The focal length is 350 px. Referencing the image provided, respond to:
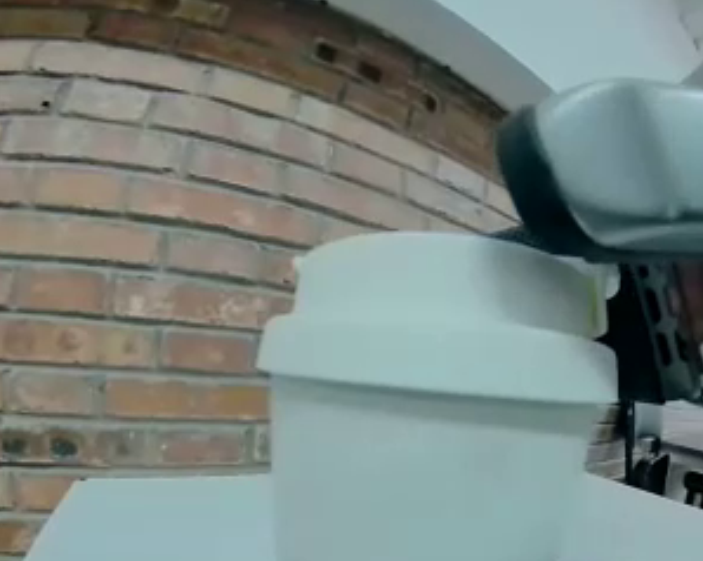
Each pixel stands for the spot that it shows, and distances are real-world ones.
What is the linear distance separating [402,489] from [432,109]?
0.68 metres

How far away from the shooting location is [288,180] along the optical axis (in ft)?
1.66

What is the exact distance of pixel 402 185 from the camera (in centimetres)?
58.2

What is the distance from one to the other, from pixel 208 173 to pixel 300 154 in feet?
0.41

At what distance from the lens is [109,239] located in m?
0.40

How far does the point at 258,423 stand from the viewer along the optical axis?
43.5 cm

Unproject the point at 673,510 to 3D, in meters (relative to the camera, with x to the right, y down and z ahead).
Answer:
(0.477, 0.305, 0.317)

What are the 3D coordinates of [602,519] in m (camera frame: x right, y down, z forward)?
(0.317, 0.283, 0.306)

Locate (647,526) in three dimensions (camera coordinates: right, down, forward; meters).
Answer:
(0.375, 0.286, 0.278)

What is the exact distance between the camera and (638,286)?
124 mm

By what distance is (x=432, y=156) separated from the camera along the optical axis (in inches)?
24.25

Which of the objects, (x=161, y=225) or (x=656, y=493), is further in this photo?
(x=656, y=493)

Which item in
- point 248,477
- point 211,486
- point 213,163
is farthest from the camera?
point 213,163

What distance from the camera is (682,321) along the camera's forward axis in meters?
0.11

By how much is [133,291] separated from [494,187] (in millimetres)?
613

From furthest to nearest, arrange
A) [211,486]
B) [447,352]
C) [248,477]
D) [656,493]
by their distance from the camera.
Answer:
[656,493]
[248,477]
[211,486]
[447,352]

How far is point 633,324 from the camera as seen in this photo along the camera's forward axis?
125mm

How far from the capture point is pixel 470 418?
46mm

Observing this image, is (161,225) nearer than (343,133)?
Yes

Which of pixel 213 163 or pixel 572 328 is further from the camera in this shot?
pixel 213 163

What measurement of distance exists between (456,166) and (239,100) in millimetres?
362

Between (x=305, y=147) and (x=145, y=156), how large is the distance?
0.676 feet

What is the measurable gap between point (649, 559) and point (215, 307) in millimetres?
577
